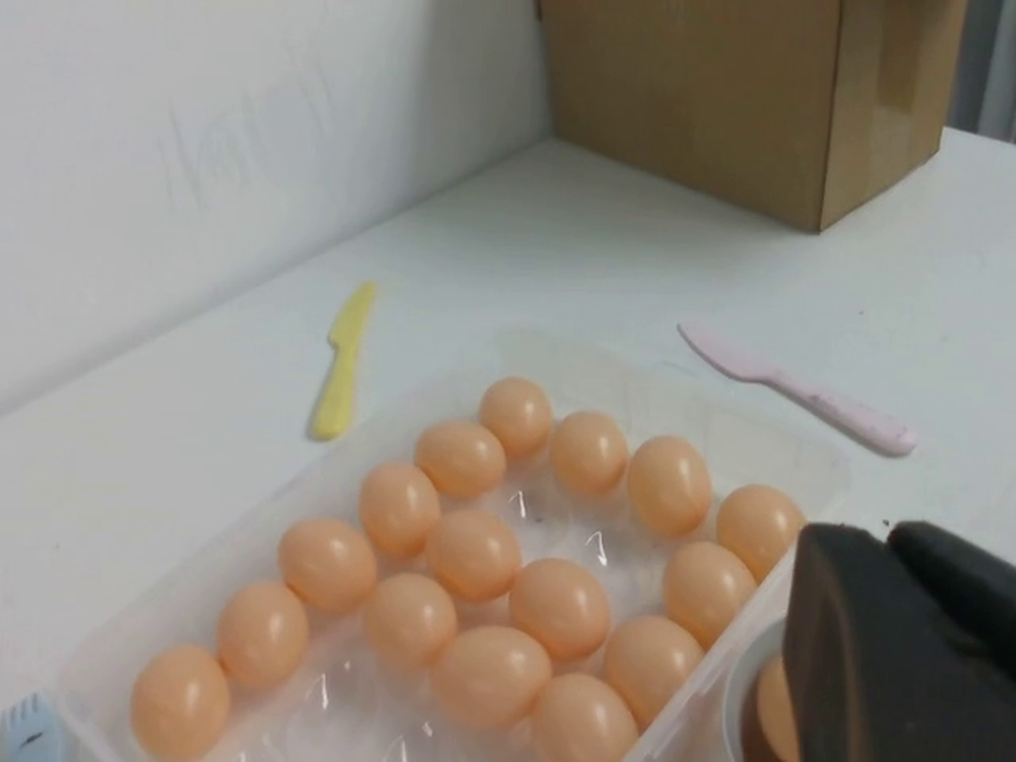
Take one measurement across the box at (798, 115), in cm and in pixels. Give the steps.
Actual span ≈ 33.5 cm
Edges: (554, 115), (945, 115)
Span in pixels = 945 - 554 = 391 px
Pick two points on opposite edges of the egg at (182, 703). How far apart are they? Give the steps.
Actual span ≈ 4.1 cm
Edges: (130, 703), (229, 703)
Span in pixels = 229 - 130 = 99 px
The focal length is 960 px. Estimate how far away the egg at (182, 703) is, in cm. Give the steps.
Distance = focal length · actual span / span in pixels = 960 · 4.1 / 99 = 39.8 cm
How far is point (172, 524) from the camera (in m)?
0.582
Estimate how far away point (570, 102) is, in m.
0.890
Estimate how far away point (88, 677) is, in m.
0.435
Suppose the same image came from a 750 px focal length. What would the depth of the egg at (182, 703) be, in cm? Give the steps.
Distance = focal length · actual span / span in pixels = 750 · 4.1 / 99 = 31.1 cm
